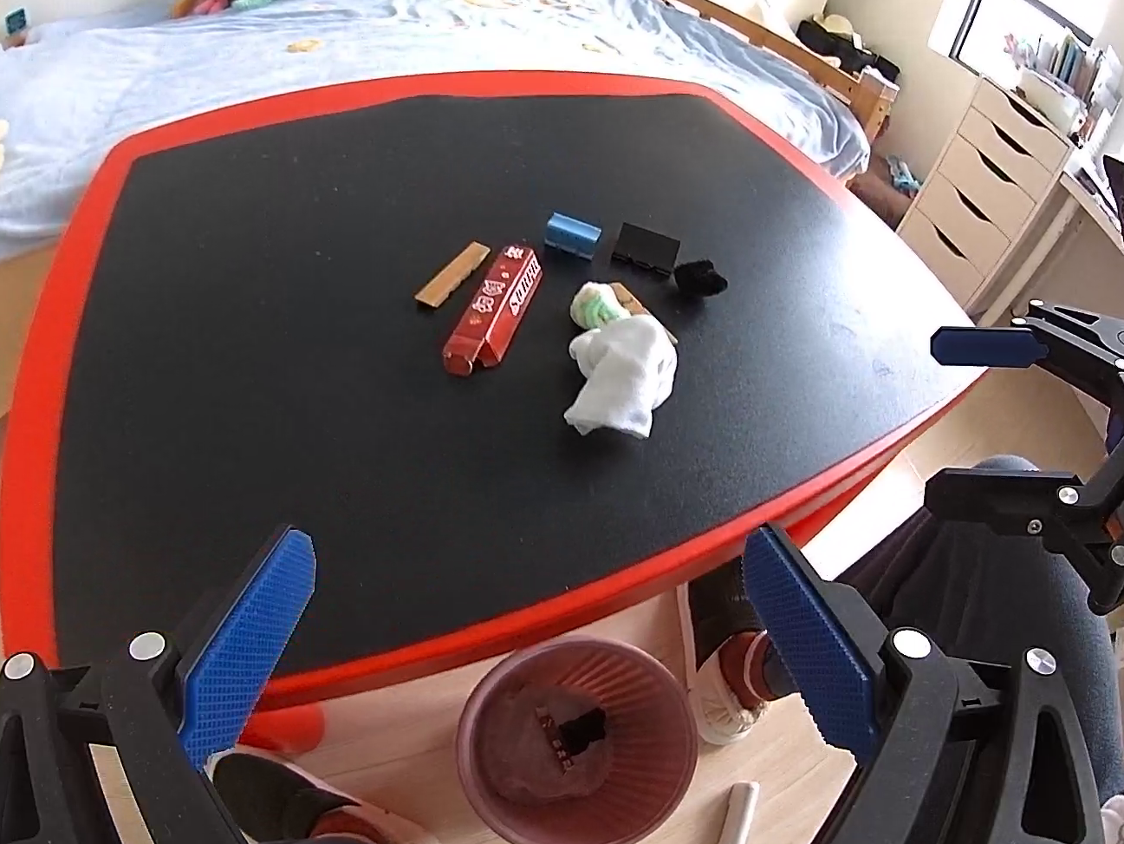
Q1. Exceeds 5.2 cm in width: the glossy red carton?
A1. no

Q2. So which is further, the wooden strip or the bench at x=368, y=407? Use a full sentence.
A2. Depth comparison of the wooden strip and the bench: the farther is the wooden strip.

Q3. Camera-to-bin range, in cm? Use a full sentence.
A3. The scene depth at the bin is 51.6 cm.

